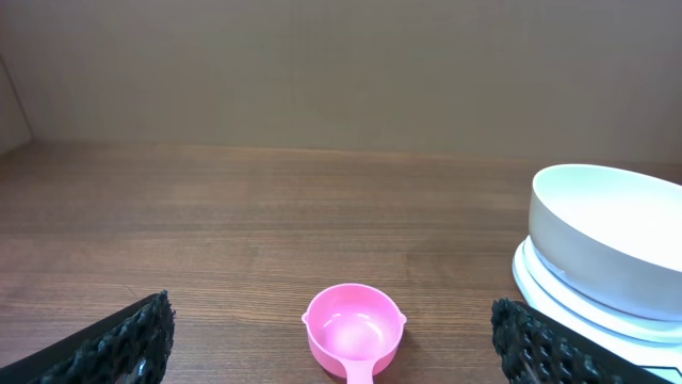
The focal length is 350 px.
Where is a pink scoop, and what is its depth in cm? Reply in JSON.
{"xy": [354, 319], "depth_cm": 29.2}
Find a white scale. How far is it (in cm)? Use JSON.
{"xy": [643, 339], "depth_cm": 26.3}
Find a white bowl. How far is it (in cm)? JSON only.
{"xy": [604, 220], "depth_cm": 36.0}
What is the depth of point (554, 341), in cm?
7.3
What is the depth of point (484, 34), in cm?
52.7
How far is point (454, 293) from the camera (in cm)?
33.5
